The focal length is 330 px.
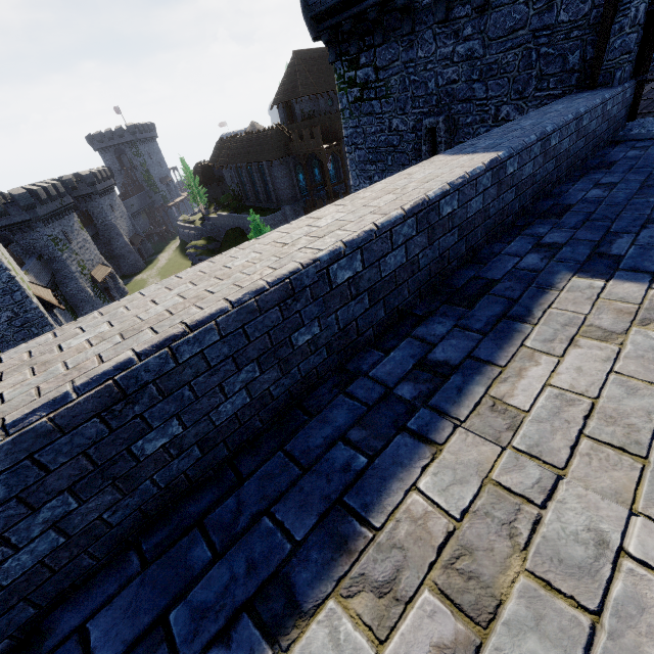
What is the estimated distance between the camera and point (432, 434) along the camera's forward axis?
210cm

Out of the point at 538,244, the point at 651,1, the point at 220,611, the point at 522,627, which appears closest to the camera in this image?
the point at 522,627

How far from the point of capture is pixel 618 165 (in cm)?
575

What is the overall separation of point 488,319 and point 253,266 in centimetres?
211

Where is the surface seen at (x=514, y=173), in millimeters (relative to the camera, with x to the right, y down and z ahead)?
(2374, -1947, 4141)

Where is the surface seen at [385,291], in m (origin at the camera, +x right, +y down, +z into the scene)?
(0.53, -0.32, 2.94)

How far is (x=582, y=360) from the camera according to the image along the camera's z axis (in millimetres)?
2361

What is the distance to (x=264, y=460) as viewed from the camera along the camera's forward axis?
2.22 metres

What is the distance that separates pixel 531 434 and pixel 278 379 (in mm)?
1641

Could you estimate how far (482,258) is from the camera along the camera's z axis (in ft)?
13.0

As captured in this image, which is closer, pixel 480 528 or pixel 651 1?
pixel 480 528

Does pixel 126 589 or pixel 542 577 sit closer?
pixel 542 577

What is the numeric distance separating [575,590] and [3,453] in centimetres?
246

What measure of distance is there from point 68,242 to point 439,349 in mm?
54111

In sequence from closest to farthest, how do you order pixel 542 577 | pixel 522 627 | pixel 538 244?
pixel 522 627 < pixel 542 577 < pixel 538 244

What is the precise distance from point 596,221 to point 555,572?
436 cm

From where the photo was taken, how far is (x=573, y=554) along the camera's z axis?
4.77 ft

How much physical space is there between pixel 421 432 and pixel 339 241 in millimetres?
1457

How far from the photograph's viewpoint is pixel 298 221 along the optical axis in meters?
3.13

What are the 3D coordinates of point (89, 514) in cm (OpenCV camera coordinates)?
(-123, 97, 169)

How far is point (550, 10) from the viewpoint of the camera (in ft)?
23.5

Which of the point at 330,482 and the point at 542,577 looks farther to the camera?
the point at 330,482

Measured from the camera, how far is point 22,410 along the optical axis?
4.75 ft
